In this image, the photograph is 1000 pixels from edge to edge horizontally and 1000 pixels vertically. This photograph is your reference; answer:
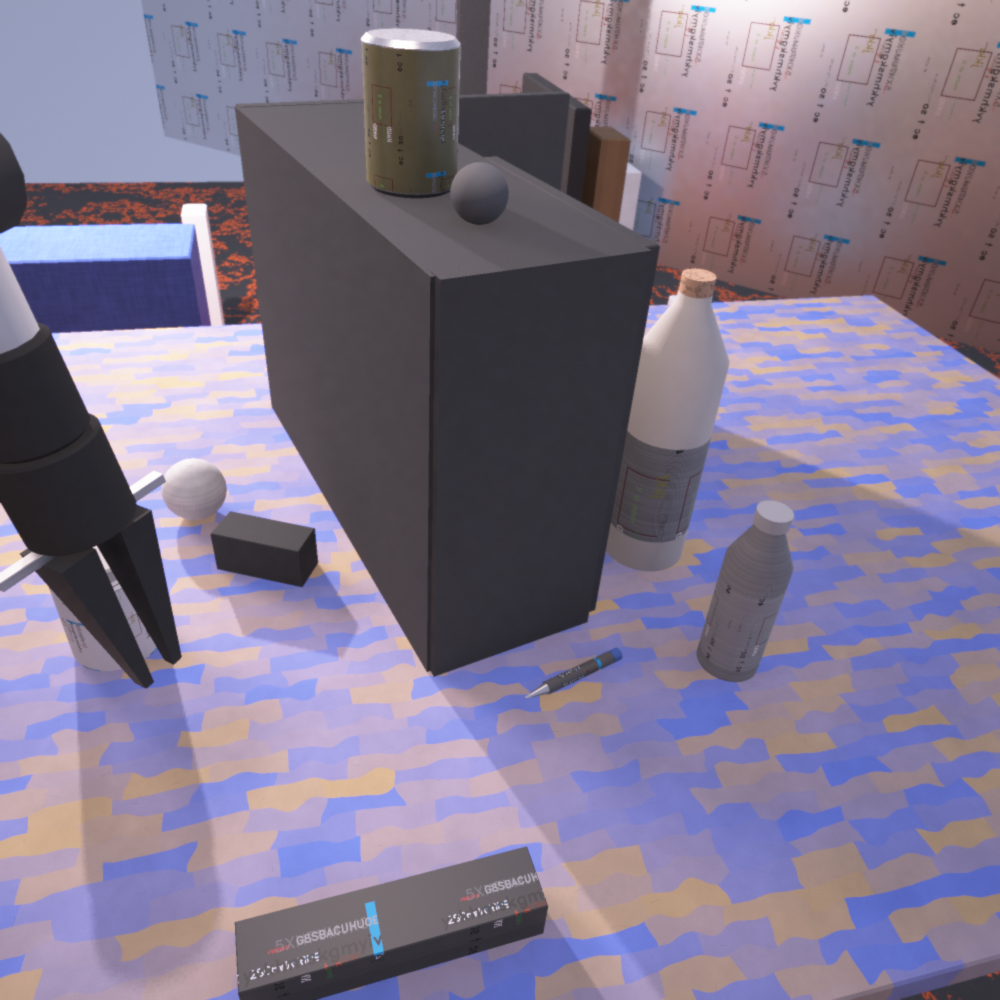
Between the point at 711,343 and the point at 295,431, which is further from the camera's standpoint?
the point at 295,431

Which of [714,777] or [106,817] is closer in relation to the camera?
[106,817]

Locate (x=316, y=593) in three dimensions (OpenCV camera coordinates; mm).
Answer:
(-183, 93, 813)

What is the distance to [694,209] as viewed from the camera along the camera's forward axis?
384.5cm

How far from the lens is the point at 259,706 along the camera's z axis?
69.8 centimetres

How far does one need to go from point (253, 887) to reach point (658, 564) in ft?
1.624

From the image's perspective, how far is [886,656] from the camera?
2.591ft

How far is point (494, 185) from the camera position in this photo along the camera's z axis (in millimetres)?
578

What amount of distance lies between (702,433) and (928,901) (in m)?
0.418

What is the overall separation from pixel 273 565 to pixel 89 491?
40.8cm

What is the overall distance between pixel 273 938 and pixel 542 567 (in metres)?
0.352

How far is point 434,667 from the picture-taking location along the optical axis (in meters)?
0.728

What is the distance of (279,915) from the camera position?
0.520 metres

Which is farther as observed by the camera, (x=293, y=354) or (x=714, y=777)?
(x=293, y=354)

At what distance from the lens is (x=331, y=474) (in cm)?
88.4

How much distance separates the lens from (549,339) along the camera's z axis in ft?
1.912

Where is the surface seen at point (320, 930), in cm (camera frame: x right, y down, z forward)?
(-11.3, 27.2, 51.4)
